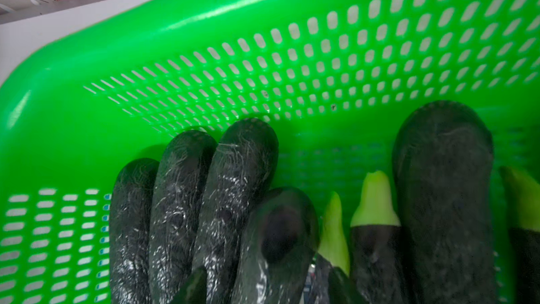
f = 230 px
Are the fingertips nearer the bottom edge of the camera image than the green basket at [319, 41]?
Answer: Yes.
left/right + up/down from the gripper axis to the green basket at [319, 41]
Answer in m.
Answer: Right by 0.021 m / up by 0.083 m.
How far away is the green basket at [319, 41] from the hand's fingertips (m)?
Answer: About 0.096 m.
